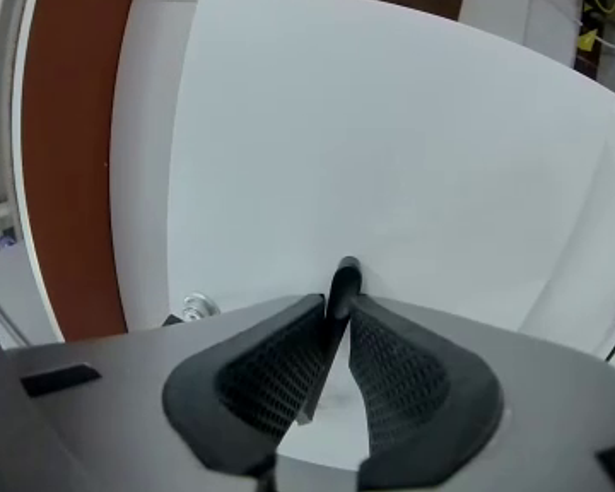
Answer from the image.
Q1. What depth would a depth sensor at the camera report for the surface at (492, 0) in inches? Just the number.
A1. 10.6

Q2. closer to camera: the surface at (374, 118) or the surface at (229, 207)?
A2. surface at (374, 118)

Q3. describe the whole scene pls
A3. Two black textured gripper fingers are closed around a dark bar in front of a large plain white panel. There's a reddish-brown strip on the left and a small round metallic fitting near the panel's lower left. A bit of background clutter shows in the top right corner.

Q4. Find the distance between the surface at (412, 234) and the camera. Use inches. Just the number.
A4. 4.1

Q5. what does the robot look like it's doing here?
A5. The gripper seems to be grasping a dark handle on a white panel, probably to open or close it.

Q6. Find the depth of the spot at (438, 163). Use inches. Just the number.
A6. 3.6

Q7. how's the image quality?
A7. Soft and slightly blurry, with wide-angle distortion.

